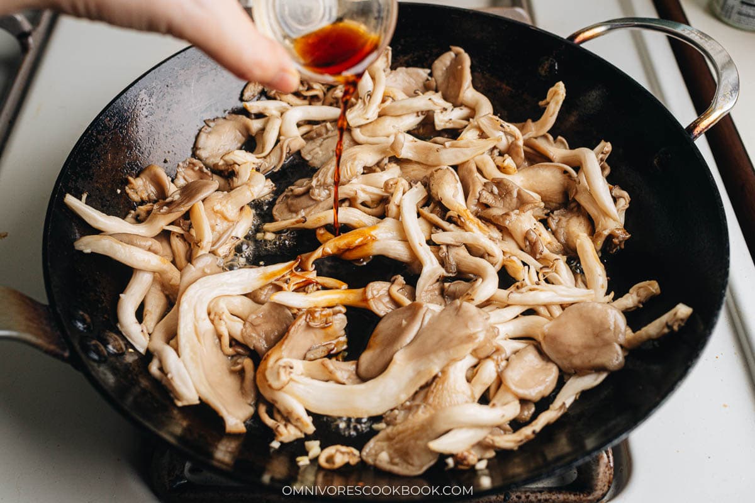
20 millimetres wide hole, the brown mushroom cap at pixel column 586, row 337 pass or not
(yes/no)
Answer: No
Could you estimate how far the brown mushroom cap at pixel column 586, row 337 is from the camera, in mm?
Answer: From the viewpoint of this photo, the brown mushroom cap at pixel column 586, row 337 is 399 millimetres away.
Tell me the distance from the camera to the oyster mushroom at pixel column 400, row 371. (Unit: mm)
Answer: From where the picture was taken, the oyster mushroom at pixel column 400, row 371 is about 390 millimetres away.
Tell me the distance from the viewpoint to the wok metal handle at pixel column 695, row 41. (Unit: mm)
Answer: The wok metal handle at pixel column 695, row 41 sits 456 millimetres from the camera.
